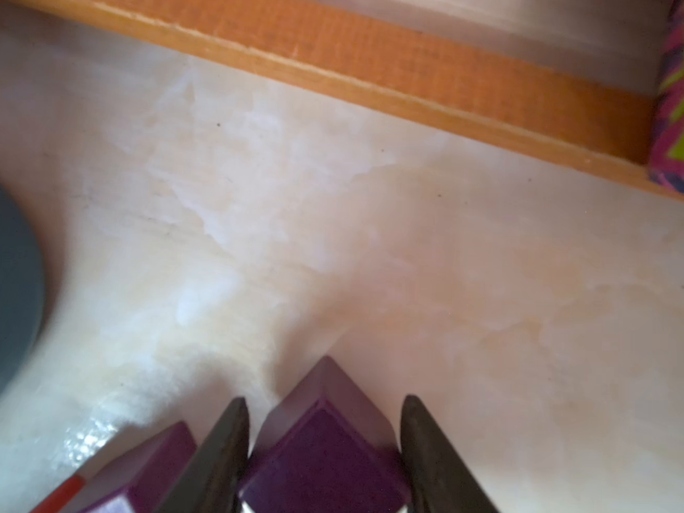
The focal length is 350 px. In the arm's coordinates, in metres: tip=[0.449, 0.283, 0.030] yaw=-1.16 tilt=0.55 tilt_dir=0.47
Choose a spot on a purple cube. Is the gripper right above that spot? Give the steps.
Purple cube: pixel (324, 486)
Where the gripper would land: (322, 418)
Error right in the picture ≈ 0.001 m
Error up in the picture ≈ -0.004 m
Picture right, in the arm's axes = (cos(yaw), sin(yaw)) = (cos(-1.16), sin(-1.16)) = (0.399, -0.917)
Picture up, in the arm's axes = (-sin(yaw), cos(yaw)) = (0.917, 0.399)
Move = error right × picture right + error up × picture up = 0.001 × (0.399, -0.917) + (-0.004) × (0.917, 0.399) = (-0.003, -0.003) m
Target = tip + move = (0.449, 0.283) + (-0.003, -0.003) = (0.446, 0.280) m
Length of the move = √((-0.003)² + (-0.003)²) = 0.004 m
Lined up (within 0.02 m)? 0.004 < 0.02, so yes
